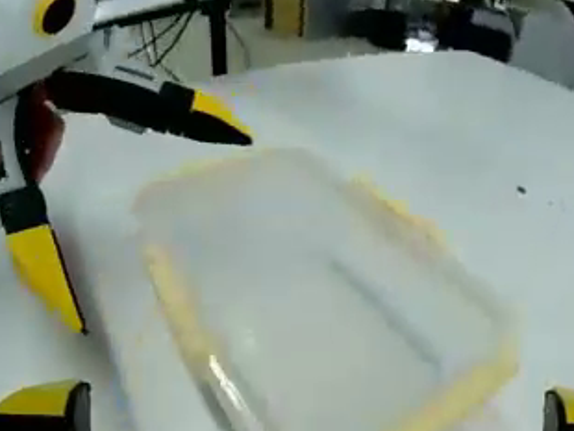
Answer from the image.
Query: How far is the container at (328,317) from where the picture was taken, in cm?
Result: Looks like 22.1cm.
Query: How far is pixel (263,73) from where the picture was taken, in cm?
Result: Looks like 65.8cm.
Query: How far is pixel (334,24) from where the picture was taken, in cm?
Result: Looks like 474.1cm.
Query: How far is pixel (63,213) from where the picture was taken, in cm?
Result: Looks like 30.9cm.
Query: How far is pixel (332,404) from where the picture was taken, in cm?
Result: Looks like 17.5cm.
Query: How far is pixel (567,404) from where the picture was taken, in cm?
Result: Looks like 7.7cm.
